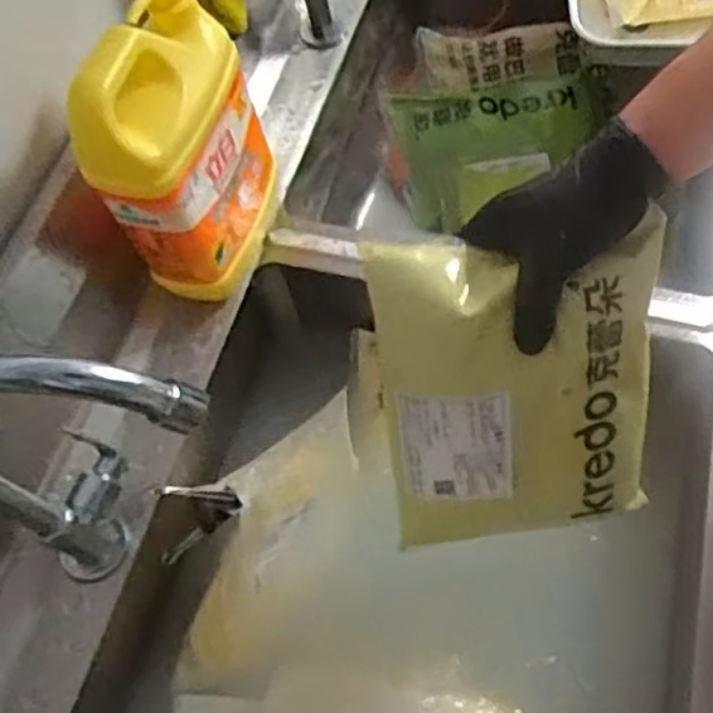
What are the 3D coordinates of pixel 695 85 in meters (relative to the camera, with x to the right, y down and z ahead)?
(0.190, -0.153, 0.414)

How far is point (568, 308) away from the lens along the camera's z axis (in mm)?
483

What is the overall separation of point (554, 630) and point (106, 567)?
349 millimetres

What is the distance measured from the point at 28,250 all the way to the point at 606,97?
69.7cm

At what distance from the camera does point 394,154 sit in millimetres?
925

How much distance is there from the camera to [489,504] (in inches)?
22.92

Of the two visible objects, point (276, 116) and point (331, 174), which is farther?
point (331, 174)

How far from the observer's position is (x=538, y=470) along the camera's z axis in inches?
21.70

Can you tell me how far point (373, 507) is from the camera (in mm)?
722

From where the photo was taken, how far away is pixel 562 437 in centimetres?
53.4

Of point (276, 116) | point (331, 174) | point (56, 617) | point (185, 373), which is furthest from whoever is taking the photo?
point (331, 174)

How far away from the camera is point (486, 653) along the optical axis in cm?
63.8

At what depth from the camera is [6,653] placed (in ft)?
1.910

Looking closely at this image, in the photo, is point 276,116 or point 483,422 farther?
point 276,116

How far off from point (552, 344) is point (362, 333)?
0.997 feet

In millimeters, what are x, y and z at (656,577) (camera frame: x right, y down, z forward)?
(261, 191, 647)

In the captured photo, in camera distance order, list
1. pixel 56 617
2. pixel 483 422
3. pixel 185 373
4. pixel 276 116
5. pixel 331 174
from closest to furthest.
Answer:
pixel 483 422
pixel 56 617
pixel 185 373
pixel 276 116
pixel 331 174

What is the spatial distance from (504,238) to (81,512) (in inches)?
13.19

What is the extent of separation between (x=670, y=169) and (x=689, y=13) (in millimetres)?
441

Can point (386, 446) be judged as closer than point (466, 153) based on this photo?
Yes

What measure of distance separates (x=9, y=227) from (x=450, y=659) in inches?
17.83

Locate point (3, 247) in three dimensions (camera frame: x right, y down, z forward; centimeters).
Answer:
(-22.9, -7.4, 59.5)

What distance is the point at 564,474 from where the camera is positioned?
553 millimetres
